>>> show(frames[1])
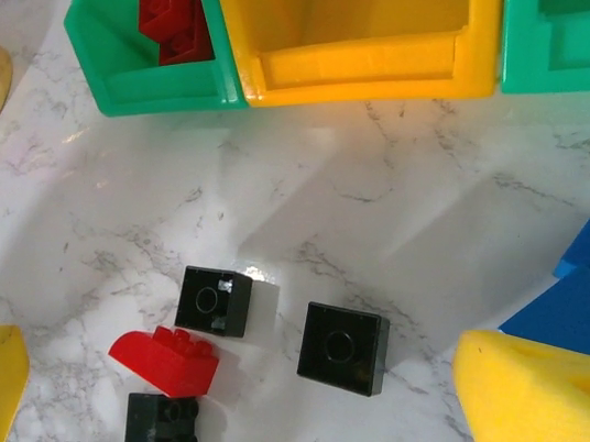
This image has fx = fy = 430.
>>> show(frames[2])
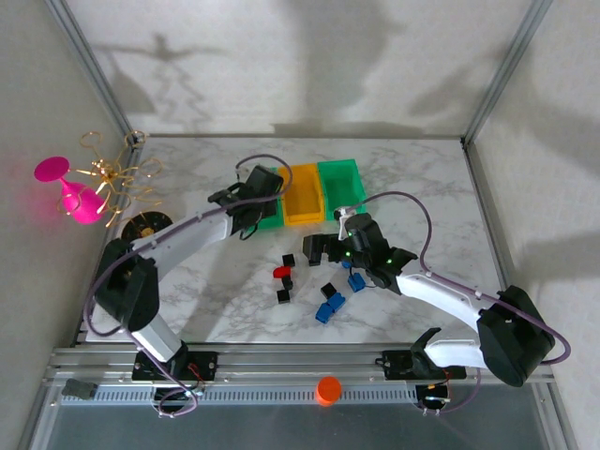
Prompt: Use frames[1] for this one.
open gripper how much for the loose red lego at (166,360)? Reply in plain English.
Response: Just about 3.0cm.

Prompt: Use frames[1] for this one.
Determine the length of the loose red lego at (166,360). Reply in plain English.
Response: About 5.3cm, I think.

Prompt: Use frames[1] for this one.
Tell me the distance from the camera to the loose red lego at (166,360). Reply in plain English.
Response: It's about 20.9cm away.

